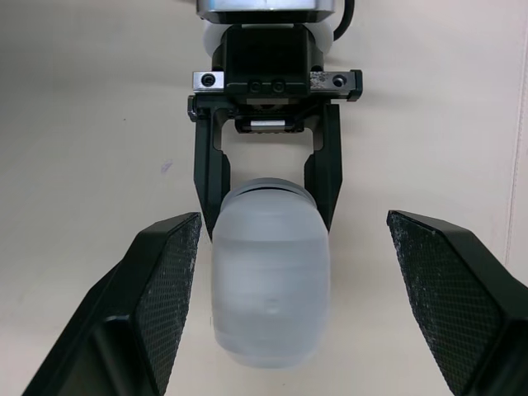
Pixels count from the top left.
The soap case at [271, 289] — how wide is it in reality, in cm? 4.4 centimeters
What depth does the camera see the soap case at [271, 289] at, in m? 0.110 meters
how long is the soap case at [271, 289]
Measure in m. 0.071 meters
